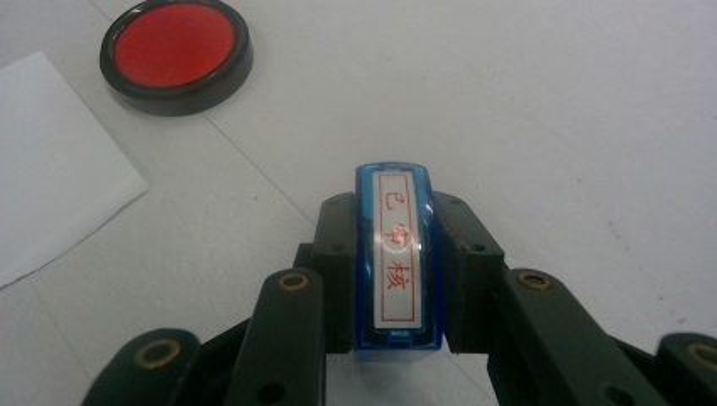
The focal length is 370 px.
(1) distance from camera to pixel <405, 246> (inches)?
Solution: 3.3
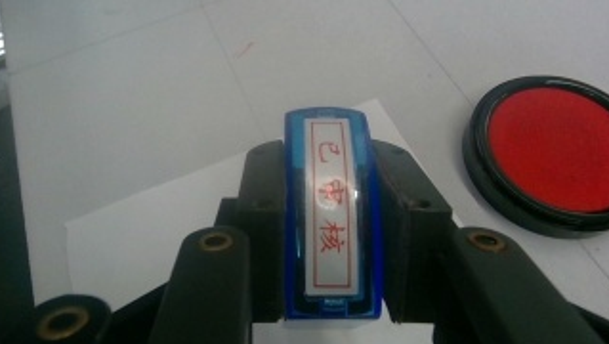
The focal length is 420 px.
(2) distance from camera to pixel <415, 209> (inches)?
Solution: 2.9
